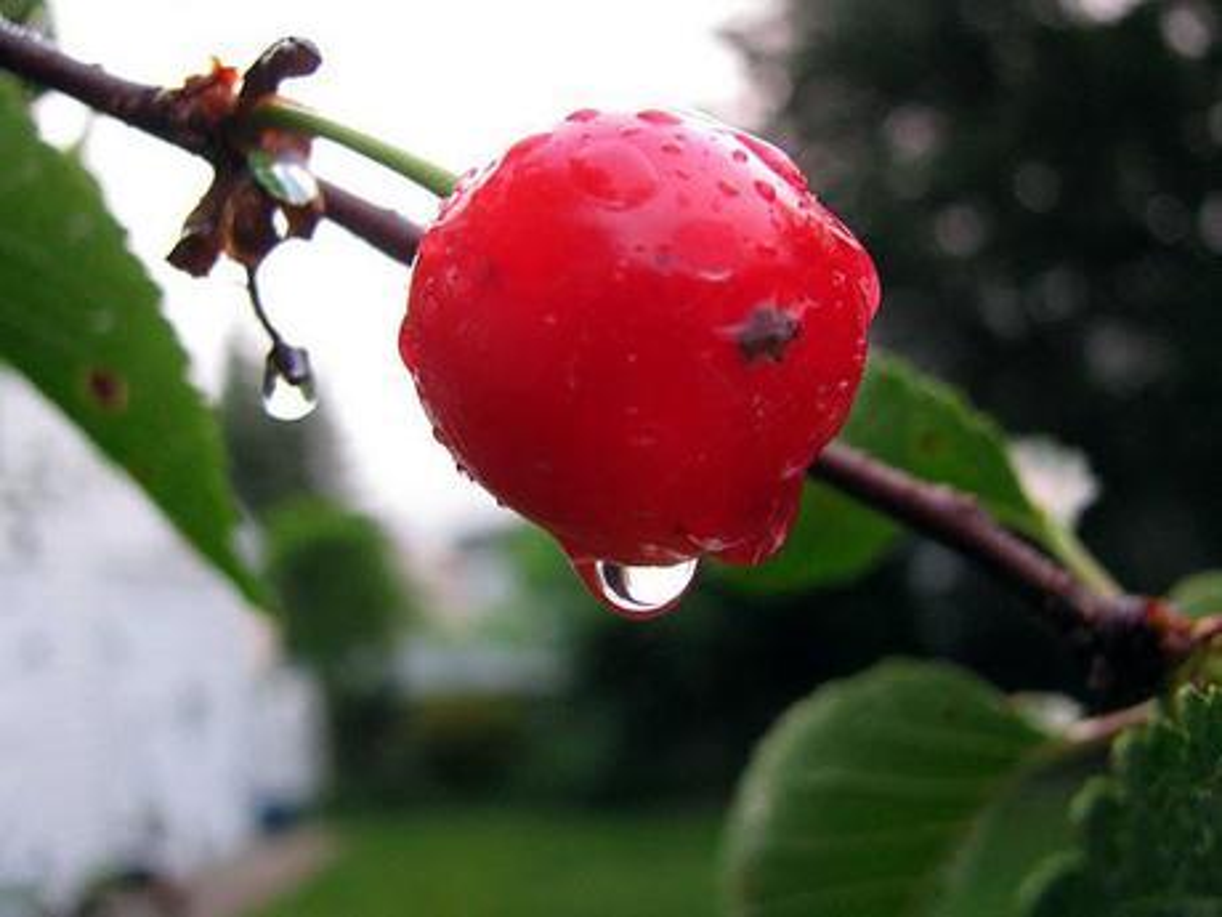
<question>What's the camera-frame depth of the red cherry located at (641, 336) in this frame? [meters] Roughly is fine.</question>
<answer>0.11 m</answer>
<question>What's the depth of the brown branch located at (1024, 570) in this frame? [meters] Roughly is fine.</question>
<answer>0.14 m</answer>
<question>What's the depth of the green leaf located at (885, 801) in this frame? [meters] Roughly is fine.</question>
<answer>0.18 m</answer>
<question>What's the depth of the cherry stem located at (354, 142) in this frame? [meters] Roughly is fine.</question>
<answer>0.11 m</answer>
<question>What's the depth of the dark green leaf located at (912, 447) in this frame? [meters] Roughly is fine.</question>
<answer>0.16 m</answer>
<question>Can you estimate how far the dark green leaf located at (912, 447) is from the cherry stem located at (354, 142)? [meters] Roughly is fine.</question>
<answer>0.05 m</answer>
